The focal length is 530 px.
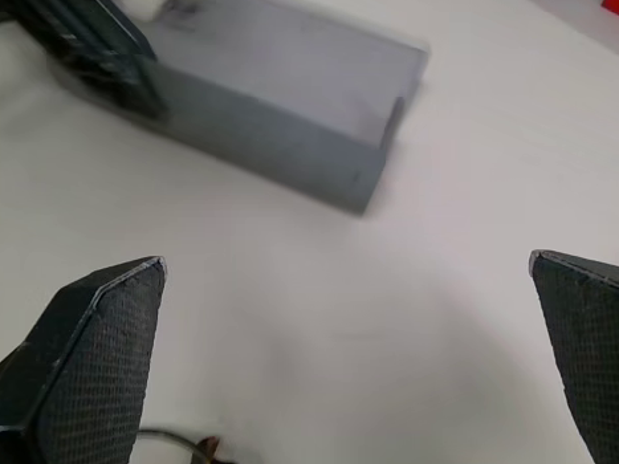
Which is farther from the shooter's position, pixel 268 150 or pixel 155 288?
pixel 268 150

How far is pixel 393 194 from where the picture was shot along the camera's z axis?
250 millimetres

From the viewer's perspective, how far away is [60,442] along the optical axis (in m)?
0.060

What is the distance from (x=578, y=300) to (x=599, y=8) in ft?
1.610

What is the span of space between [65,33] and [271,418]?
17.0cm

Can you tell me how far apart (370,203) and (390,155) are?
1.46 inches

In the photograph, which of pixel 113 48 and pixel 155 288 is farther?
pixel 113 48

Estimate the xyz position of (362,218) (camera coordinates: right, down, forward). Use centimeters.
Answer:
(2.4, -0.6, 23.6)

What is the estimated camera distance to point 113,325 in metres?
0.076

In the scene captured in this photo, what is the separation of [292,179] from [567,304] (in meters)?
0.164

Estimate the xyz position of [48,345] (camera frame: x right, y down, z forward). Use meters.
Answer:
(-0.033, 0.014, 0.064)

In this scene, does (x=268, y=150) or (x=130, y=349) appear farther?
(x=268, y=150)

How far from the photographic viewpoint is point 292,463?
158mm

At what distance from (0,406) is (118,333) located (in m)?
0.022

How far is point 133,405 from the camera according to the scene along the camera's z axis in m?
0.081

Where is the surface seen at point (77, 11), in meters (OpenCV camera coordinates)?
(-0.094, -0.089, 0.210)

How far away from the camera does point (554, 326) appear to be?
93 millimetres

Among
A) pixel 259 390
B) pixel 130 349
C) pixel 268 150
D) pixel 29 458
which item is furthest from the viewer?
pixel 268 150

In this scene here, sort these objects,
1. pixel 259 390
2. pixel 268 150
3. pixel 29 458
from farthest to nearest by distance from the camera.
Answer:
pixel 268 150, pixel 259 390, pixel 29 458

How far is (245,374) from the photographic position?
0.567ft

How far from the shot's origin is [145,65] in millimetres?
220

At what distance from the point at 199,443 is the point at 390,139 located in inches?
6.94

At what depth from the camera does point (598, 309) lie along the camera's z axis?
0.080m
